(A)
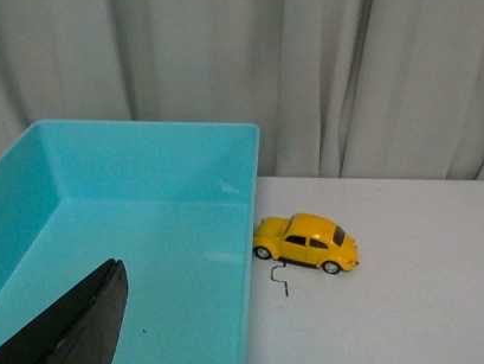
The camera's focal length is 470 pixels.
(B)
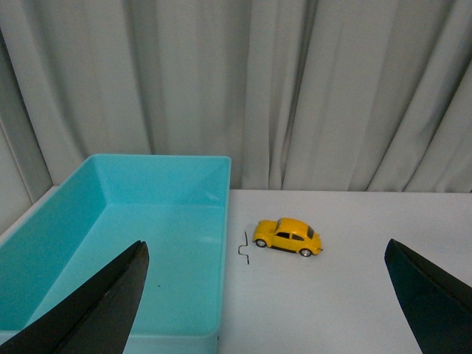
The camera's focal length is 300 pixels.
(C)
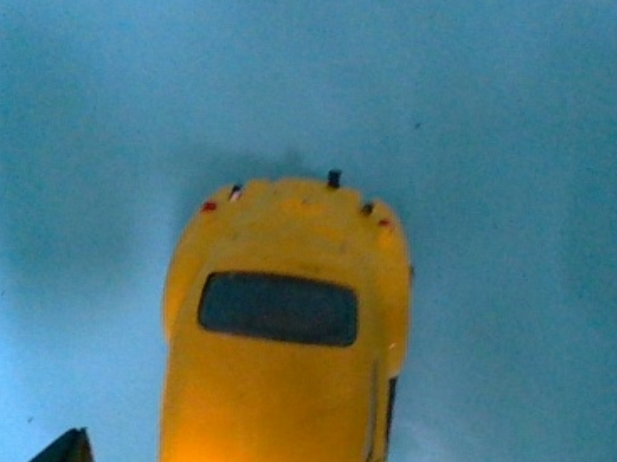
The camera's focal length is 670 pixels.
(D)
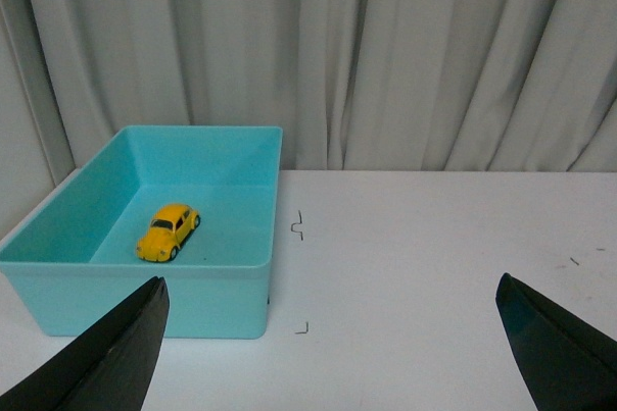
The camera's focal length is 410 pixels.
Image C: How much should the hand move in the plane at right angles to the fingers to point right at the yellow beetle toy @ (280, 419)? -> 1.0 cm left, 0.5 cm up.
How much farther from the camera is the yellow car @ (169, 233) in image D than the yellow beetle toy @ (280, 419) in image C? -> 37.3 cm.
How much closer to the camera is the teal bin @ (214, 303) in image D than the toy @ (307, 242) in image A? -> 10.1 cm.
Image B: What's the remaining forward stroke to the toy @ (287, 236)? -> About 26.7 cm.
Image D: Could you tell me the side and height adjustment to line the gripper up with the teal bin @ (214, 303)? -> 7.5 cm left, 19.2 cm down.
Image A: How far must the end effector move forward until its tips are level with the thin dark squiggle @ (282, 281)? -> About 26.1 cm.
